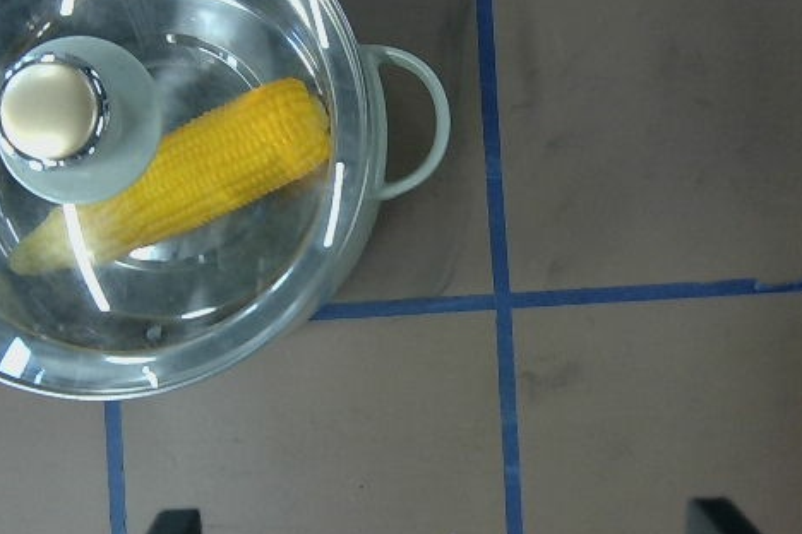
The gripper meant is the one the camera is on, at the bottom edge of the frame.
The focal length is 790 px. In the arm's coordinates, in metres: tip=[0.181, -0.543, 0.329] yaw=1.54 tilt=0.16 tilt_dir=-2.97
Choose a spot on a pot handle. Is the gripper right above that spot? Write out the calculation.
Pot handle: at (377, 55)
Going straight down, the gripper lands at: (419, 354)
Gap right in the image ≈ -0.017 m
Gap up in the image ≈ 0.152 m
Image right, in the arm's axes = (cos(yaw), sin(yaw)) = (cos(1.54), sin(1.54)) = (0.031, 1.000)
Image up, in the arm's axes = (-sin(yaw), cos(yaw)) = (-1.000, 0.031)
Move = gap right × image right + gap up × image up = -0.017 × (0.031, 1.000) + 0.152 × (-1.000, 0.031) = (-0.153, -0.012) m
Target = tip + move = (0.181, -0.543) + (-0.153, -0.012) = (0.028, -0.555) m
Distance to move = √((-0.153)² + (-0.012)²) = 0.153 m
Lined up (within 0.02 m)? 0.153 ≥ 0.02, so no
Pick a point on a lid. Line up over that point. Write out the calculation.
Lid: at (91, 5)
Going straight down, the gripper lands at: (419, 354)
Gap right in the image ≈ -0.168 m
Gap up in the image ≈ 0.195 m
Image right, in the arm's axes = (cos(yaw), sin(yaw)) = (cos(1.54), sin(1.54)) = (0.031, 1.000)
Image up, in the arm's axes = (-sin(yaw), cos(yaw)) = (-1.000, 0.031)
Move = gap right × image right + gap up × image up = -0.168 × (0.031, 1.000) + 0.195 × (-1.000, 0.031) = (-0.200, -0.162) m
Target = tip + move = (0.181, -0.543) + (-0.200, -0.162) = (-0.019, -0.705) m
Distance to move = √((-0.200)² + (-0.162)²) = 0.257 m
Lined up already (within 0.02 m)? 0.257 ≥ 0.02, so no
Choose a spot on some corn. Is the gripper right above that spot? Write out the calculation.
Corn: at (259, 142)
Going straight down, the gripper lands at: (419, 354)
Gap right in the image ≈ -0.078 m
Gap up in the image ≈ 0.117 m
Image right, in the arm's axes = (cos(yaw), sin(yaw)) = (cos(1.54), sin(1.54)) = (0.031, 1.000)
Image up, in the arm's axes = (-sin(yaw), cos(yaw)) = (-1.000, 0.031)
Move = gap right × image right + gap up × image up = -0.078 × (0.031, 1.000) + 0.117 × (-1.000, 0.031) = (-0.119, -0.074) m
Target = tip + move = (0.181, -0.543) + (-0.119, -0.074) = (0.062, -0.617) m
Distance to move = √((-0.119)² + (-0.074)²) = 0.140 m
Lined up (within 0.02 m)? 0.140 ≥ 0.02, so no
